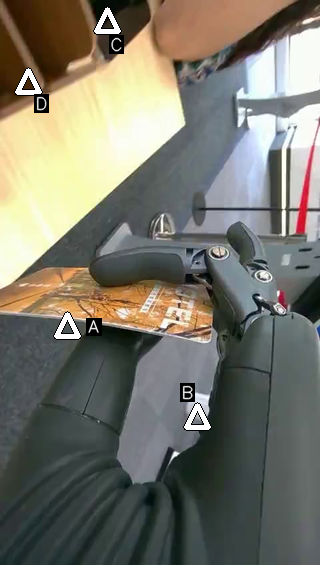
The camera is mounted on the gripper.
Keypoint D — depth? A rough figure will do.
5 inches

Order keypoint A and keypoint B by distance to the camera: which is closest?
Keypoint A

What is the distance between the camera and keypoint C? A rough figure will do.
13 inches

